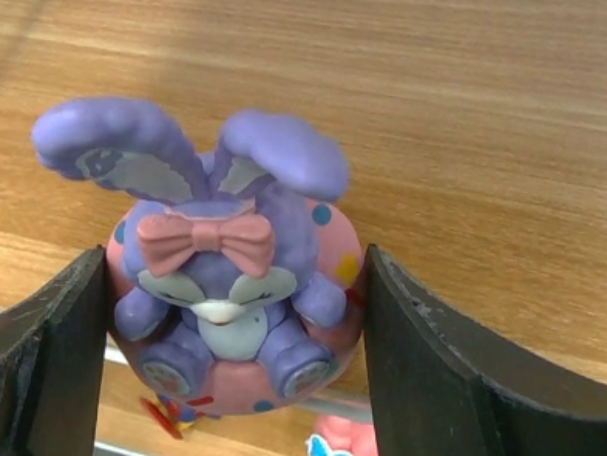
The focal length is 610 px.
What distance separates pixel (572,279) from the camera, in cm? ~17.6 cm
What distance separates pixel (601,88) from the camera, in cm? ~20.8 cm
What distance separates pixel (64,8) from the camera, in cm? ~21.9 cm
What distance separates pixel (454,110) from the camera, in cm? ~20.2 cm
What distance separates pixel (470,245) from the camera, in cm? ~17.9 cm
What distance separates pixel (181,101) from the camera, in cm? ~20.0 cm
